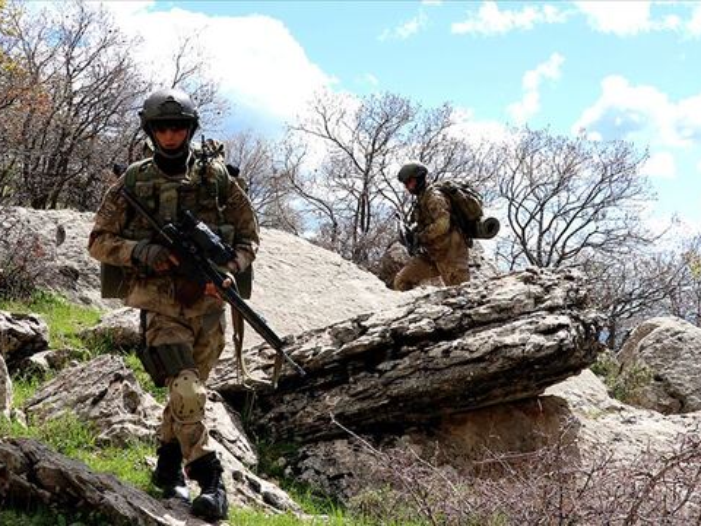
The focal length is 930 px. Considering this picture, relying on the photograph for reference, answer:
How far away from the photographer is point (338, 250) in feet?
105

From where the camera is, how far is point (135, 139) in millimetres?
19207

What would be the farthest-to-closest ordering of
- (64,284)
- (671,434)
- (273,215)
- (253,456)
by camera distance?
(273,215) > (64,284) > (671,434) > (253,456)

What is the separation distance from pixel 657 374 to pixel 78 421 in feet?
29.4

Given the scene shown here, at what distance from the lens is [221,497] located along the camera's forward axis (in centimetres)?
463

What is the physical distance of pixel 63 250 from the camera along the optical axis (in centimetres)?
1030

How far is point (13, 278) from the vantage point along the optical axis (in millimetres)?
9519

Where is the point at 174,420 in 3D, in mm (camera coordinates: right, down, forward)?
(-890, 794, 4685)

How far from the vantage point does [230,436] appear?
6529 millimetres

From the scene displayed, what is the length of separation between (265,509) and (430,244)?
5649mm

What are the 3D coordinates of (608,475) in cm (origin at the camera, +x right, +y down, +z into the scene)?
(134, 111, 486)

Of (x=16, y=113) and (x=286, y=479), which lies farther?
(x=16, y=113)

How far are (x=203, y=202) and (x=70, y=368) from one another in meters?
2.41

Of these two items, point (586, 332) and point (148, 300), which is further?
point (586, 332)

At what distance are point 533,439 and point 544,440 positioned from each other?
0.08 m

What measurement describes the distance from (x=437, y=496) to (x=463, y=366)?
1732mm

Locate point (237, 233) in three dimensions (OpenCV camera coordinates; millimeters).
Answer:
(-613, -162, 5025)

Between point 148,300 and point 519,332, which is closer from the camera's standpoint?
point 148,300

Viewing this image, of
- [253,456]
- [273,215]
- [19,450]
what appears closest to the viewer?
[19,450]

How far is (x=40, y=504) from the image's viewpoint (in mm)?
4343

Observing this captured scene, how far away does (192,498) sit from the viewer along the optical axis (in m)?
5.02

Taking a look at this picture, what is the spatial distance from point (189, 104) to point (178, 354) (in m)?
1.28

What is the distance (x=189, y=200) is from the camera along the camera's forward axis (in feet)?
16.0
